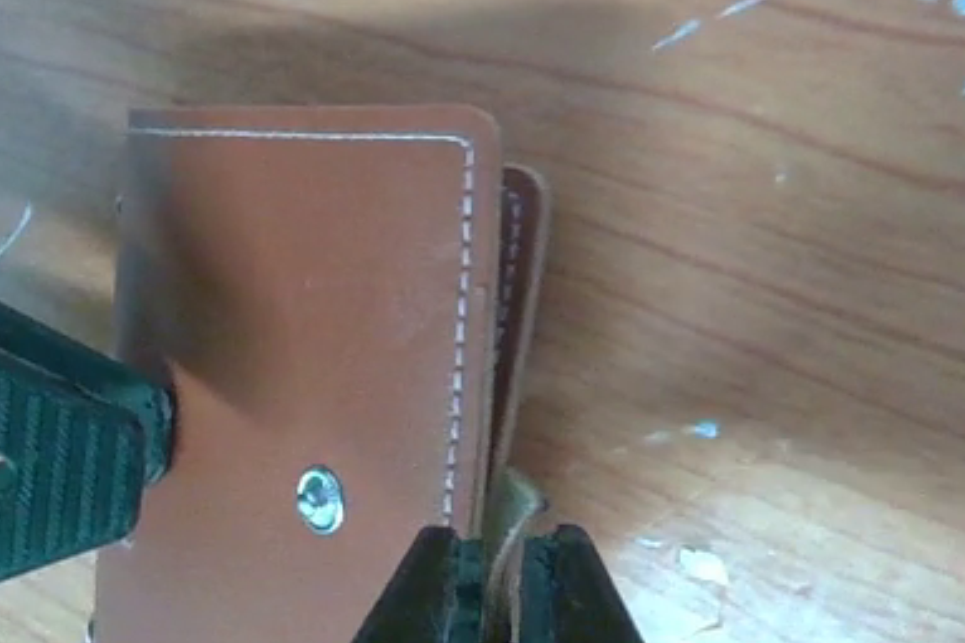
<question>Distance from the jaw tips to the card holder seen at (328, 263) along the approach axis?</question>
<answer>About 4.2 cm.</answer>
